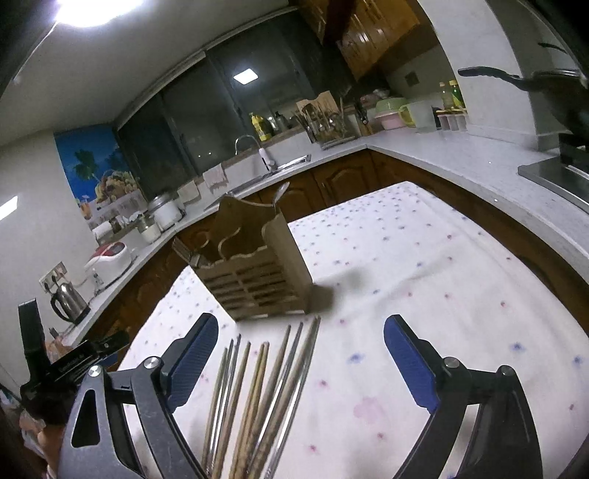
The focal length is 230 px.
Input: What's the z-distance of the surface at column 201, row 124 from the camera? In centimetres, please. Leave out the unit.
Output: 176.7
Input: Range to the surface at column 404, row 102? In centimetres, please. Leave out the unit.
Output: 122.4
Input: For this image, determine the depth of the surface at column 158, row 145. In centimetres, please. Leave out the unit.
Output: 184.5
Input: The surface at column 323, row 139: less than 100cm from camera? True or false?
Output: false
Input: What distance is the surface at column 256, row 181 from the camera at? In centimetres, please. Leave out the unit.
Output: 167.4
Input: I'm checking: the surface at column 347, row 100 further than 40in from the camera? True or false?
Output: true
